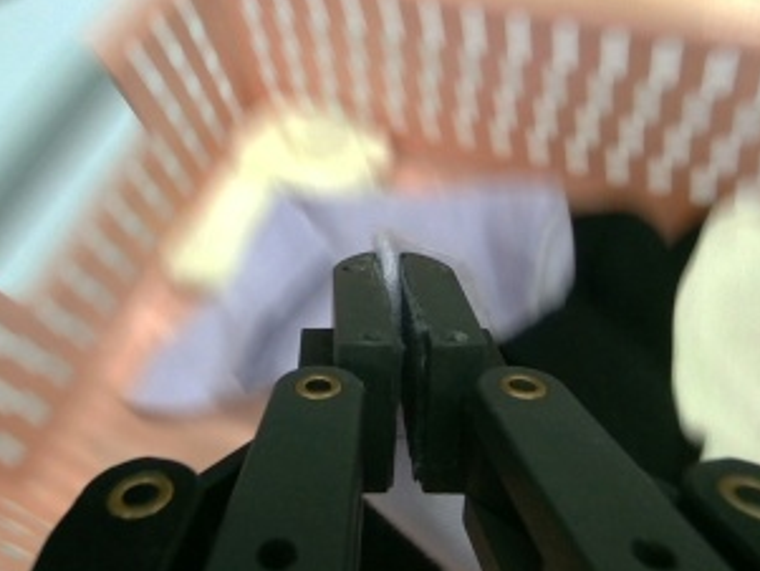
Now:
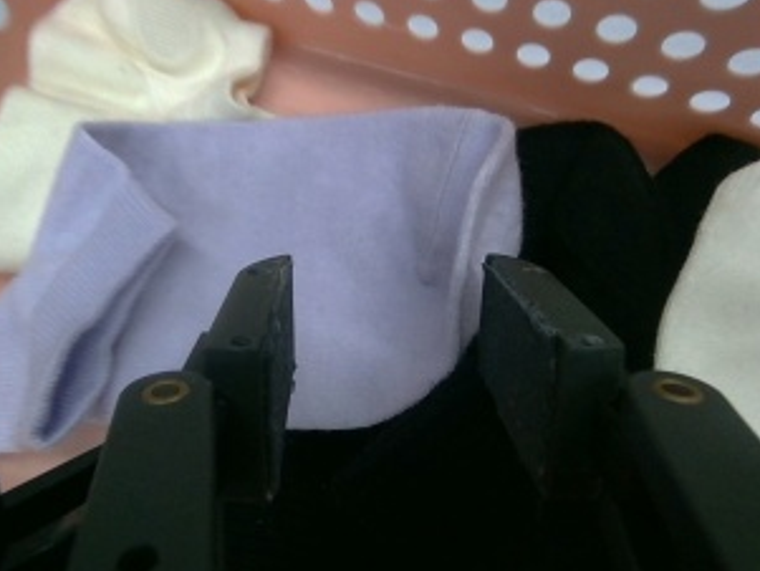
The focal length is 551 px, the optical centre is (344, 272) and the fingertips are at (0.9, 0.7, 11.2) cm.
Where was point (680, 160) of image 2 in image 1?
[687, 238]
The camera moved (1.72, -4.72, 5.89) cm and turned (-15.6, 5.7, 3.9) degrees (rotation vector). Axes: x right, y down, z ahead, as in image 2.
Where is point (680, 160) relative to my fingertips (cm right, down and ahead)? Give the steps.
In image 1: (687, 238)
Lens distortion: small
Corrected for the turn = (687, 238) rotated by (15.6, -5.7, -3.9) degrees = (625, 65)
Parallax in y = 65 - 160 = -95 px
Pixels from centre = 65 - 272 = -207 px
Depth = (focal length · move down - pixels from centre · move ahead) / parallax = (551 · (-4.72) - (-207) · 5.89) / (-95) = (-2600.72 - (-1219.23)) / (-95) = -1381.49 / (-95) = 14.5 cm
Right of the camera = (x - centre x) · depth / focal length = (680 - 344) · 14.5 / 551 = 8.8 cm
Down from the camera = (y - centre y) · depth / focal length = (160 - 272) · 14.5 / 551 = -2.9 cm
Offset = (right, down, depth) - fingertips = (8.8, -2.9, 14.5) - (0.9, 0.7, 11.2) = (7.9, -3.6, 3.3) cm
Between the fingers? no
